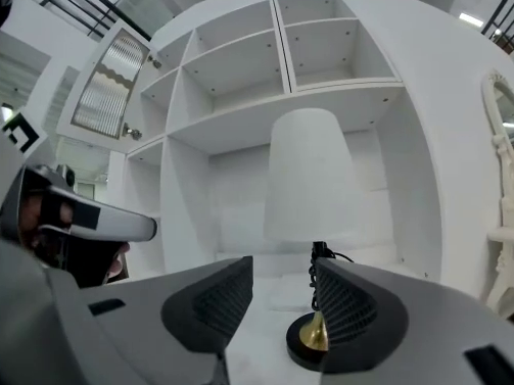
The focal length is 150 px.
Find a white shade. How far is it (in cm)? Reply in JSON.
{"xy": [314, 191], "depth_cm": 18.1}
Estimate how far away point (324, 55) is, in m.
0.522
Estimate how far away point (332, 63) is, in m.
0.563
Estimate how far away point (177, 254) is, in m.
0.426
